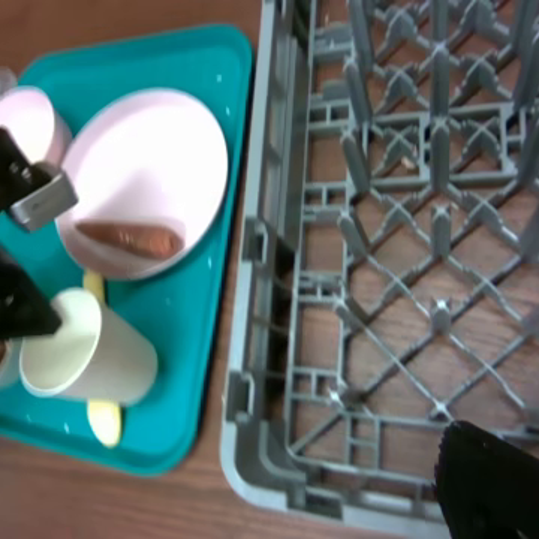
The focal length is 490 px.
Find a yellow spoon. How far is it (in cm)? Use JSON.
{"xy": [105, 413], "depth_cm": 41.6}
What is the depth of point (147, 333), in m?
0.43
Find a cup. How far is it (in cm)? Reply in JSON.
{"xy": [92, 361], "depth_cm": 32.5}
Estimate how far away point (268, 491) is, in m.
0.26
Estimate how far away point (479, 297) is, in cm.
32.3
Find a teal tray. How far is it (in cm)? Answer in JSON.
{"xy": [195, 60], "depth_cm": 48.1}
